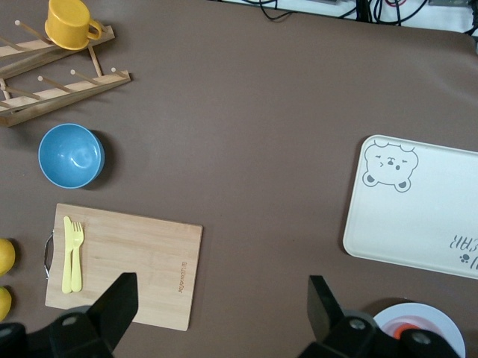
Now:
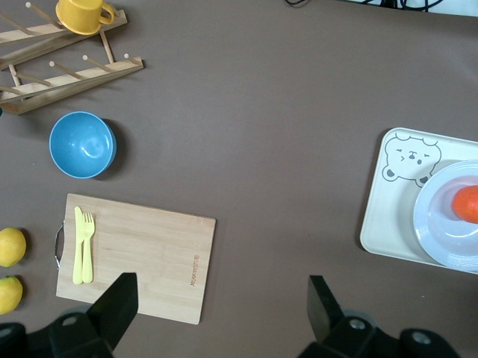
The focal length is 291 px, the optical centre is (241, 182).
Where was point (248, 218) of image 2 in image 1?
[234, 224]
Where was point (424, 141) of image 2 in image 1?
[402, 147]
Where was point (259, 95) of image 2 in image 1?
[243, 106]
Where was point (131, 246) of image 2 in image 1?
[120, 254]
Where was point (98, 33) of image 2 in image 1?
[87, 48]
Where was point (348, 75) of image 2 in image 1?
[327, 86]
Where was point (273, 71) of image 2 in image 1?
[256, 82]
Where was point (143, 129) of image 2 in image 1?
[130, 139]
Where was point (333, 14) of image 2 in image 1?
[312, 28]
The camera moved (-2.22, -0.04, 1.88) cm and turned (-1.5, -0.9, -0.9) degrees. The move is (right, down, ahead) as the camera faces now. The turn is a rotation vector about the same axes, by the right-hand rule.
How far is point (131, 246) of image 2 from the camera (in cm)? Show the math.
In image 1: (120, 254)
Lens distortion: small
Corrected for the turn = (120, 254) rotated by (1.5, 0.9, 0.9) degrees = (125, 244)
Parallax in x = 125 - 131 = -6 px, too small to triangulate
Depth by eye ≈ 62.9 cm
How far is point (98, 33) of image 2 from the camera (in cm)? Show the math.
In image 1: (87, 48)
Lens distortion: small
Corrected for the turn = (87, 48) rotated by (1.5, 0.9, 0.9) degrees = (93, 37)
Parallax in x = 93 - 98 = -5 px, too small to triangulate
Depth by eye ≈ 61.6 cm
